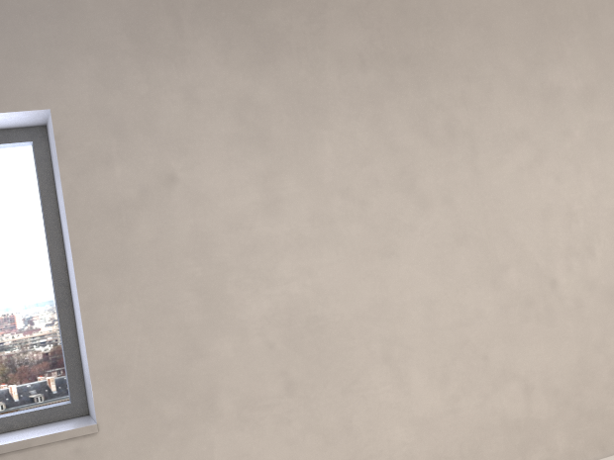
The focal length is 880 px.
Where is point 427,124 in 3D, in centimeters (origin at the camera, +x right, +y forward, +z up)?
(64, 464, 57)

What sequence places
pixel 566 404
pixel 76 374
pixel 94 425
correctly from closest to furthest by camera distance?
pixel 94 425 < pixel 76 374 < pixel 566 404

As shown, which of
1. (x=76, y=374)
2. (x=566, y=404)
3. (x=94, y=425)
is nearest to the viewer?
(x=94, y=425)

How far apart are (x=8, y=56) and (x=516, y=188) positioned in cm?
265

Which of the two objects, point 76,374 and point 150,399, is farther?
point 76,374

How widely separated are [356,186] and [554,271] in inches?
49.7

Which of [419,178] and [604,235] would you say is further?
[604,235]

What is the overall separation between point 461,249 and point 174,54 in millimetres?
1780

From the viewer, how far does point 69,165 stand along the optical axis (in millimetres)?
4048

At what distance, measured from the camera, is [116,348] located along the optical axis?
4.04 meters

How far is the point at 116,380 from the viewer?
4.03m

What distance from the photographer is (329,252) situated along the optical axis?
4.40 metres

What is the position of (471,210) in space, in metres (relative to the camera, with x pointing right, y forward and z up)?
(0.89, 4.69, 0.11)

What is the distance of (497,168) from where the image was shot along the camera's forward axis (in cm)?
476

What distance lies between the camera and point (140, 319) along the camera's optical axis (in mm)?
4091

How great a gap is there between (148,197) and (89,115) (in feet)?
1.49

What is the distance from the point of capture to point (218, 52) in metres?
4.31

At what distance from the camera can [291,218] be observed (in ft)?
14.3

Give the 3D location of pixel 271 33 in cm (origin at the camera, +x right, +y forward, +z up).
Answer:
(-17, 441, 99)

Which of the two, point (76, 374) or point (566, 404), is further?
point (566, 404)

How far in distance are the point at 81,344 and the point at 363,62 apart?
1.97 metres

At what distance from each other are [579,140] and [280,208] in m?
1.85

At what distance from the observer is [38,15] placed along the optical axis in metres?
4.06
